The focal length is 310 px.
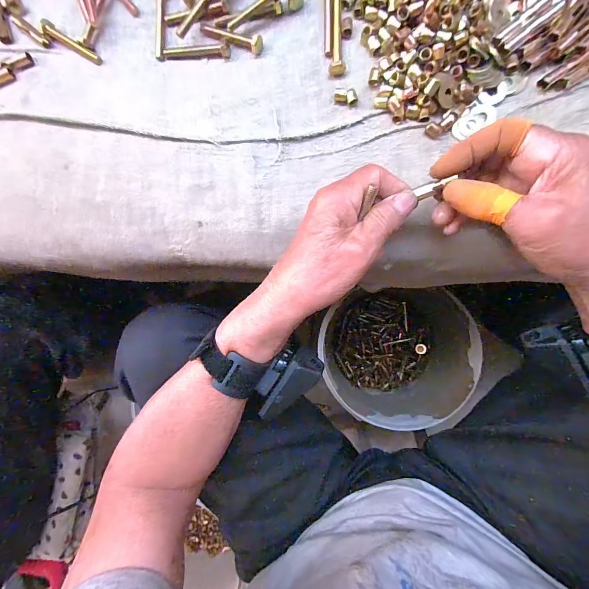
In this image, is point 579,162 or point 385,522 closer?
point 579,162

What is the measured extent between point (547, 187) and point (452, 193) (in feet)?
0.17

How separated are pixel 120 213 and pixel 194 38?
0.609 feet

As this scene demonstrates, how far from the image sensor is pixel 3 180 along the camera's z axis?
1.040 ft

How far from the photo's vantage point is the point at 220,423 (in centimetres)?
26.0

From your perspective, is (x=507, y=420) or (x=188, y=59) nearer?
(x=188, y=59)

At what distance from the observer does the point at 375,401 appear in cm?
70.2

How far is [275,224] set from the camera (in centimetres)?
28.2

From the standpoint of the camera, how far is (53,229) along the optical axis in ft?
1.03

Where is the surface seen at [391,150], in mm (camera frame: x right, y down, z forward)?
(86, -127, 271)

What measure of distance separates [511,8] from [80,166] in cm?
41.2

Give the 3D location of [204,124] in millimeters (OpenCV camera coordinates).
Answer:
(-84, -160, 290)

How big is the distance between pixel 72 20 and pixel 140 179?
0.622 feet

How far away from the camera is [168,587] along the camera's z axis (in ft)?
0.68

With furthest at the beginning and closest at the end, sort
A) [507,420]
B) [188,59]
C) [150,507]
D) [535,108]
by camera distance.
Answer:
[507,420] → [188,59] → [535,108] → [150,507]

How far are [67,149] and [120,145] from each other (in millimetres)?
58

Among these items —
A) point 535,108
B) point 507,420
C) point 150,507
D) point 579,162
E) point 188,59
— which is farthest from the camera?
point 507,420

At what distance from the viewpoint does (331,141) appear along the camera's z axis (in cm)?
27.9

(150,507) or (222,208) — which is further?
(222,208)

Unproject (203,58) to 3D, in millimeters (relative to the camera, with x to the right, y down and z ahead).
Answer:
(-89, -230, 301)

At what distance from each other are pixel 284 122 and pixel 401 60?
0.11 meters

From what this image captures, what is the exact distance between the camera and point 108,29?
312 mm

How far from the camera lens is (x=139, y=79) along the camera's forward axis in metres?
0.31
